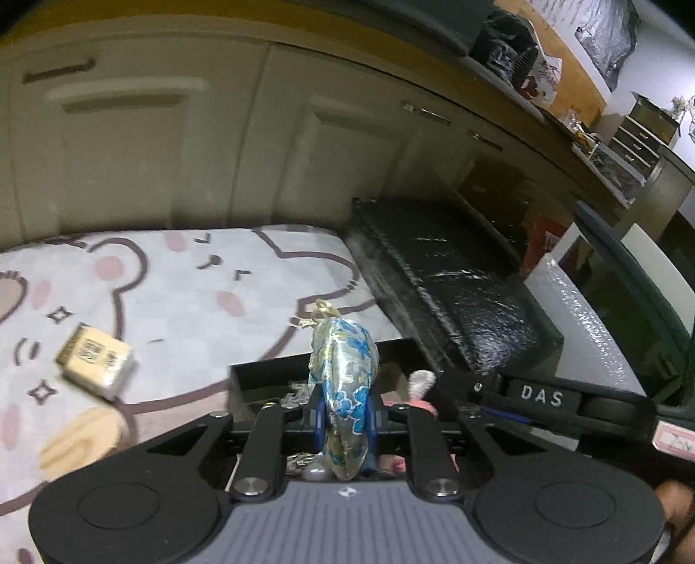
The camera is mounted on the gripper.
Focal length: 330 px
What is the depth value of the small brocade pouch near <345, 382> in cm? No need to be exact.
13
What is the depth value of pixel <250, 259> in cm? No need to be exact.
44
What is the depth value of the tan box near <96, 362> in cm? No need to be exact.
23
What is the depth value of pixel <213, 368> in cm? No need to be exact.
31
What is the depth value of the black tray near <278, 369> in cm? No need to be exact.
28
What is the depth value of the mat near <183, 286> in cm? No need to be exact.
37
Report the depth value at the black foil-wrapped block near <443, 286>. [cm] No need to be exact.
42
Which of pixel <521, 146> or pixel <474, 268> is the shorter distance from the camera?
pixel <474, 268>
